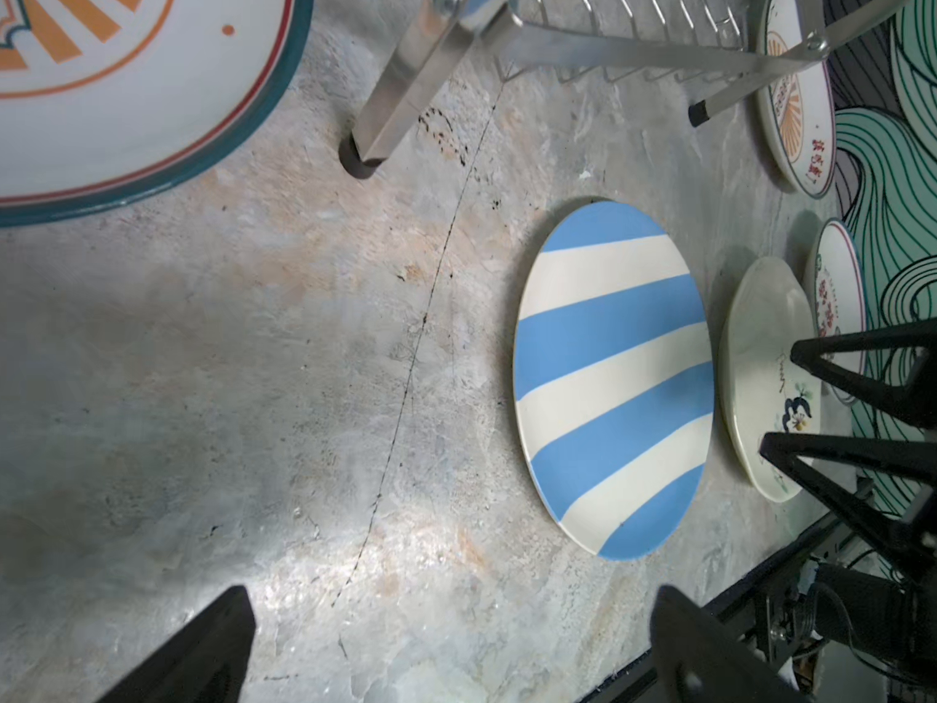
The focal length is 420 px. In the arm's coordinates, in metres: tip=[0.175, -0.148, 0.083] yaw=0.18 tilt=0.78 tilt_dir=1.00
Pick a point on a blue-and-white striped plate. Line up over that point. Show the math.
Blue-and-white striped plate: pixel (613, 367)
Spot straight below the gripper: (332, 522)
Offset right in the picture ≈ 0.174 m
Offset up in the picture ≈ 0.062 m
Picture right, in the arm's axes = (cos(yaw), sin(yaw)) = (cos(0.18), sin(0.18)) = (0.984, 0.179)
Picture up, in the arm's axes = (-sin(yaw), cos(yaw)) = (-0.179, 0.984)
Move = offset right · picture right + offset up · picture up = 0.174 · (0.984, 0.179) + 0.062 · (-0.179, 0.984) = (0.160, 0.092) m
Goal = tip + move = (0.175, -0.148) + (0.160, 0.092) = (0.335, -0.056) m
Length of the move = √(0.160² + 0.092²) = 0.185 m
Lined up already (within 0.02 m)? 0.185 ≥ 0.02, so no
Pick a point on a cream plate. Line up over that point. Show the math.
Cream plate: pixel (769, 391)
Spot straight below the gripper: (332, 522)
Offset right in the picture ≈ 0.408 m
Offset up in the picture ≈ 0.050 m
Picture right, in the arm's axes = (cos(yaw), sin(yaw)) = (cos(0.18), sin(0.18)) = (0.984, 0.179)
Picture up, in the arm's axes = (-sin(yaw), cos(yaw)) = (-0.179, 0.984)
Move = offset right · picture right + offset up · picture up = 0.408 · (0.984, 0.179) + 0.050 · (-0.179, 0.984) = (0.393, 0.122) m
Goal = tip + move = (0.175, -0.148) + (0.393, 0.122) = (0.568, -0.026) m
Length of the move = √(0.393² + 0.122²) = 0.412 m
Lined up already (within 0.02 m)? 0.412 ≥ 0.02, so no
